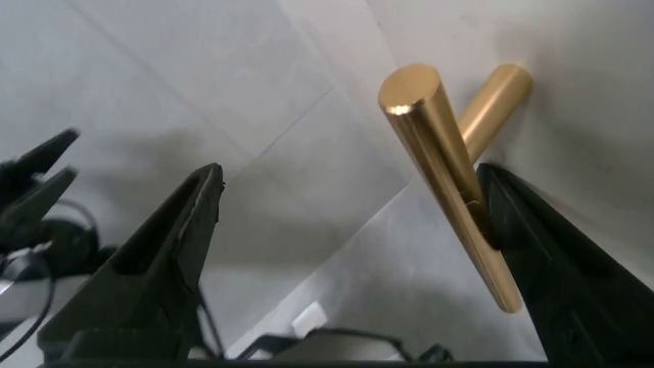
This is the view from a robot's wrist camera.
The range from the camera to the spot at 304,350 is 23.1 in.
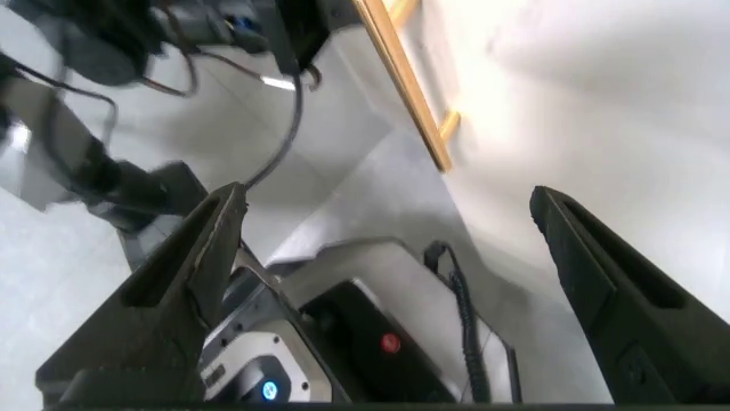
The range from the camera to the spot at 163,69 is 26.5 in.
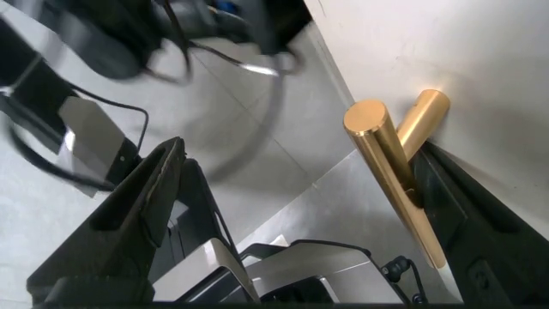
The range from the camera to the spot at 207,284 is 15.2 in.
